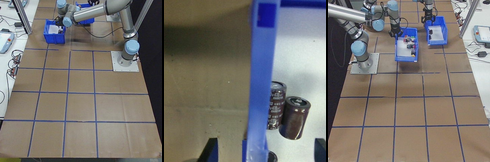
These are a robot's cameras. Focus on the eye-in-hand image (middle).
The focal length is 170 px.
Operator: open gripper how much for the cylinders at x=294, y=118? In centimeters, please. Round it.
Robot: 3 cm.
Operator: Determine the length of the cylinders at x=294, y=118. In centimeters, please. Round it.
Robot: 6 cm.
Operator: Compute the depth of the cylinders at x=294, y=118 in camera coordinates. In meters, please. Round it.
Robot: 0.22 m.
